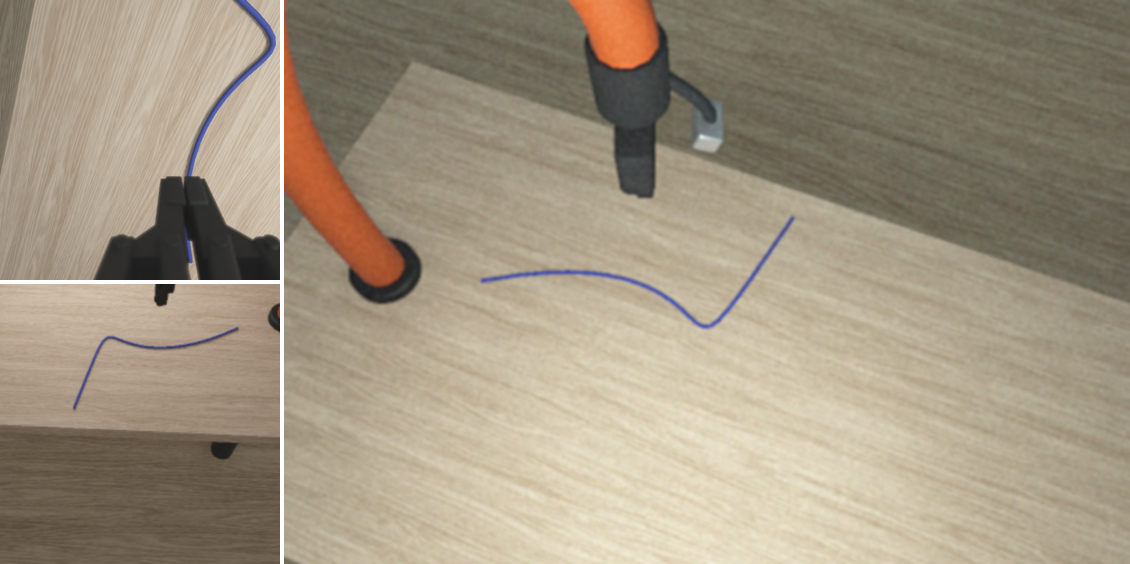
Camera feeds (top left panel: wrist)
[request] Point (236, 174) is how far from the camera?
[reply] 29.5 cm
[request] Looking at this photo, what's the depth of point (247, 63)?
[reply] 24.8 cm
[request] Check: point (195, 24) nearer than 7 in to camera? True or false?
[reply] false
